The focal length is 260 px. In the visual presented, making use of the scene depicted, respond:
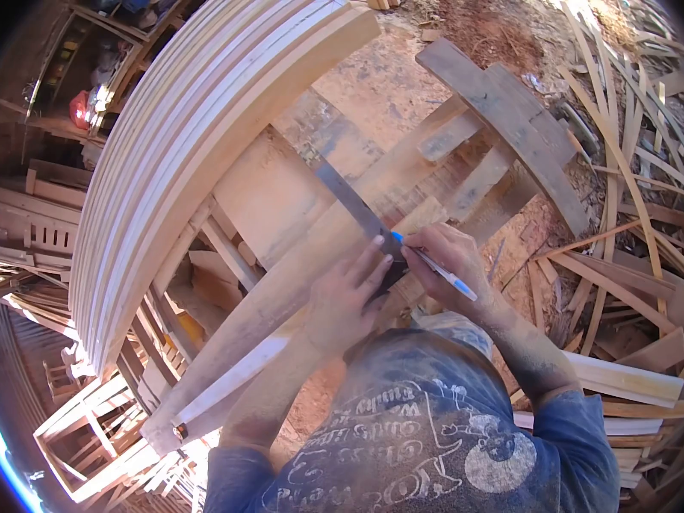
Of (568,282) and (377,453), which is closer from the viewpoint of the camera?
(377,453)

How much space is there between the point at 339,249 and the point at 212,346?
1.521ft

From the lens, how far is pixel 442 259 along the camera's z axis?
0.270 metres

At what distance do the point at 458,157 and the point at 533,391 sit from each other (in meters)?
0.395

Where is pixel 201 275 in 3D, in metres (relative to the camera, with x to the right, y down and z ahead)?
(-0.622, 0.079, 1.047)

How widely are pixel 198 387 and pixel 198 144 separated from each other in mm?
717

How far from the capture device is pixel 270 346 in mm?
437

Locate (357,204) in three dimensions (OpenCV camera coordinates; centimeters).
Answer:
(2.2, -7.2, 36.2)

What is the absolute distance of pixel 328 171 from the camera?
0.370 m

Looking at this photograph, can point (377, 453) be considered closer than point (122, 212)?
Yes

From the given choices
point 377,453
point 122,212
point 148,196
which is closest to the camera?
point 377,453

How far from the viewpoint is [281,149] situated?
1.761ft

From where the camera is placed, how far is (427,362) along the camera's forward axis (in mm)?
324

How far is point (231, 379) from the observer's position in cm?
49.1

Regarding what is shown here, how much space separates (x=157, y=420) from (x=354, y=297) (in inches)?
53.01

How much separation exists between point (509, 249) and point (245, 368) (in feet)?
4.018

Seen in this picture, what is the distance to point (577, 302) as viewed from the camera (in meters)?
0.897

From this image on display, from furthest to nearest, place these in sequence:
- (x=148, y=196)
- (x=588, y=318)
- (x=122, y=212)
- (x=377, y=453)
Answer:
(x=588, y=318)
(x=122, y=212)
(x=148, y=196)
(x=377, y=453)

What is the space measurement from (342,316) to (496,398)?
25.4 centimetres

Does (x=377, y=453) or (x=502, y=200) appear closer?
(x=377, y=453)

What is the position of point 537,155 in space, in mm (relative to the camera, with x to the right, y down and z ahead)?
(303, -161, 304)

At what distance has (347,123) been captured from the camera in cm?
45.8

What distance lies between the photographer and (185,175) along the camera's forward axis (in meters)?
0.467
